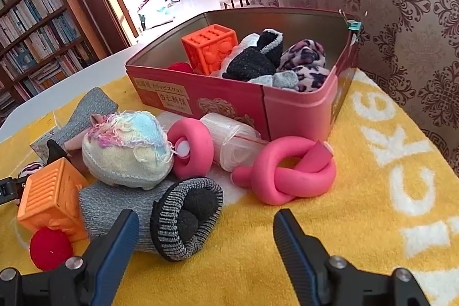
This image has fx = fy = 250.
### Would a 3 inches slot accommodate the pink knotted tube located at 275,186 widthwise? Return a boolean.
True

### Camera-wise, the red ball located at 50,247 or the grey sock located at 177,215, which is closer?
The grey sock, by the look of it.

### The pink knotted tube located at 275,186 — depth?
The depth is 0.151 metres.

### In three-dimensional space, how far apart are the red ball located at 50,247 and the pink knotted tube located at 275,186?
Looks like 0.175 metres.

